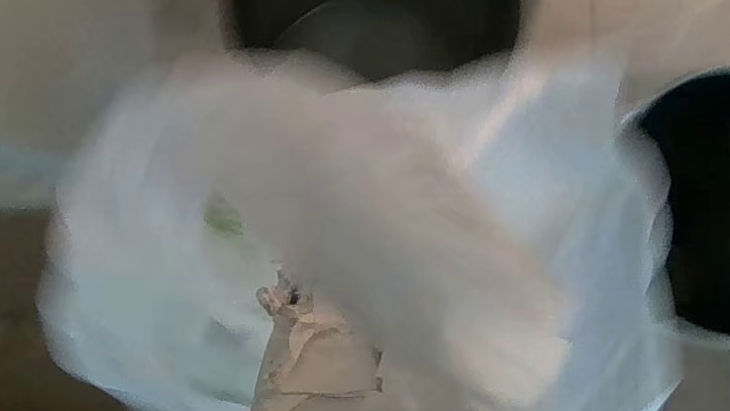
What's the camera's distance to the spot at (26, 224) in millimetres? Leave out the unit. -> 730
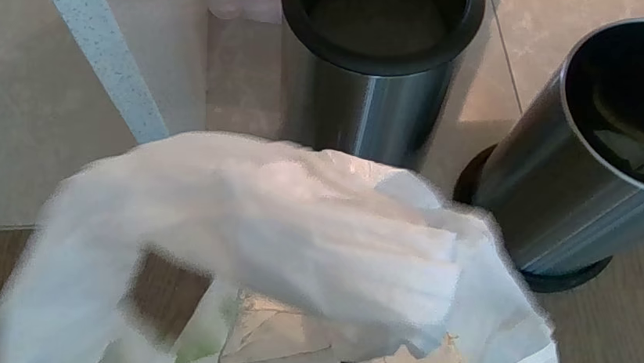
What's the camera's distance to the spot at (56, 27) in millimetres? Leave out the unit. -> 880
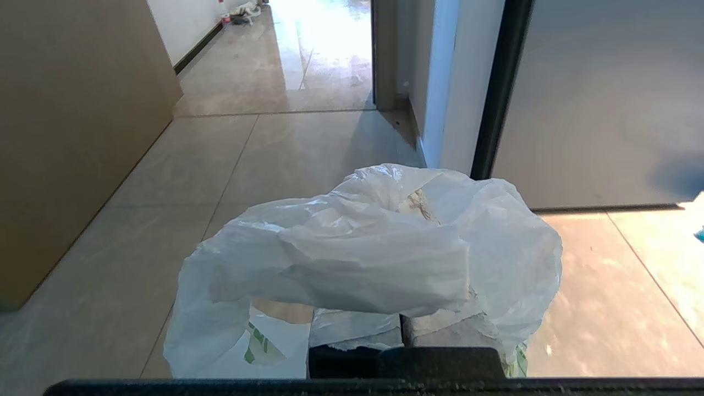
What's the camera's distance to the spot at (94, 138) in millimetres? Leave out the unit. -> 1165
